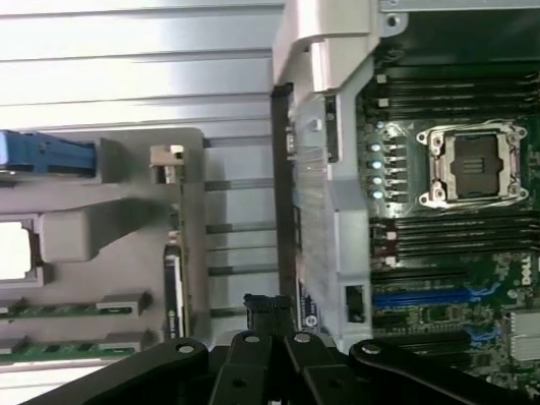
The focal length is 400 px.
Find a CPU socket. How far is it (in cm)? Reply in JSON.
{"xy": [473, 158], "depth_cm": 36.1}
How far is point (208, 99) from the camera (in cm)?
37.2
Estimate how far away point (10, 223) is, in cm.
34.3
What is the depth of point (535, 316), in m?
0.365
